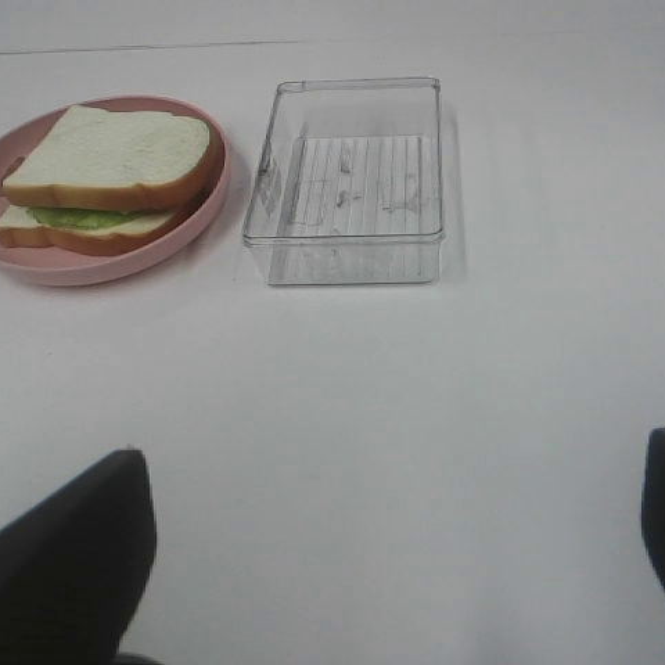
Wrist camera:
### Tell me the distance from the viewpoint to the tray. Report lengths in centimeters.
55.3 centimeters

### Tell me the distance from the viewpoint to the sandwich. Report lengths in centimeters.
48.8 centimeters

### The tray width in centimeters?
14.7 centimeters

